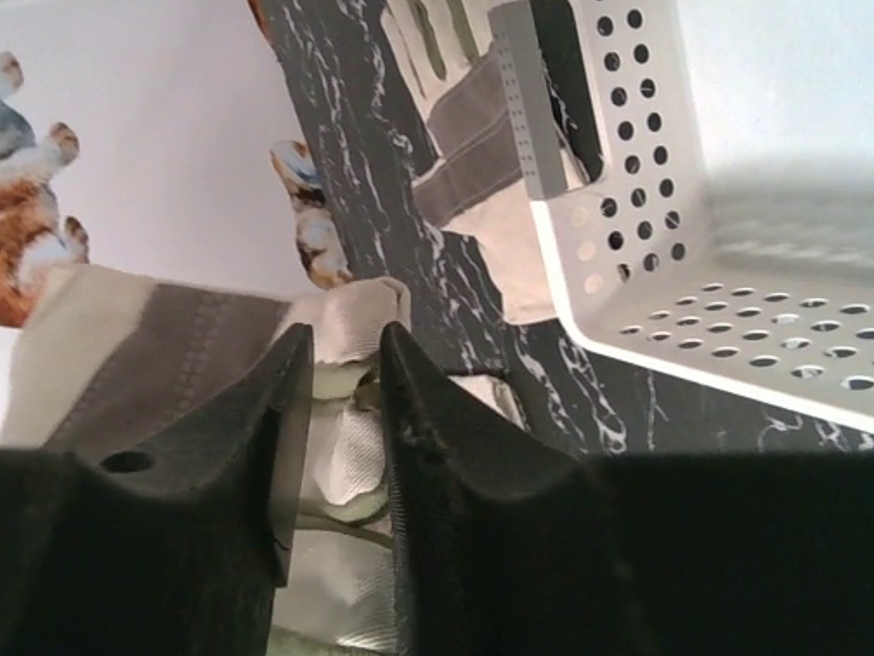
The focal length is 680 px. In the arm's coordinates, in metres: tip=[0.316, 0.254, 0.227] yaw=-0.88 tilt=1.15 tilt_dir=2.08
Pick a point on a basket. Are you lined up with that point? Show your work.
Basket: at (630, 52)
Where the gripper would land, going straight down: right of the picture
Gap right in the picture ≈ -0.106 m
Gap up in the picture ≈ -0.009 m
Picture right, in the arm's axes = (cos(yaw), sin(yaw)) = (cos(-0.88), sin(-0.88)) = (0.637, -0.771)
Picture up, in the arm's axes = (-sin(yaw), cos(yaw)) = (0.771, 0.637)
Move = gap right * picture right + gap up * picture up = -0.106 * (0.637, -0.771) + (-0.009) * (0.771, 0.637) = (-0.074, 0.076) m
New position = tip + move = (0.316, 0.254) + (-0.074, 0.076) = (0.242, 0.330) m
Distance to move = sqrt((-0.074)^2 + 0.076^2) = 0.106 m
Lined up (within 0.02 m)? 0.106 >= 0.02, so no
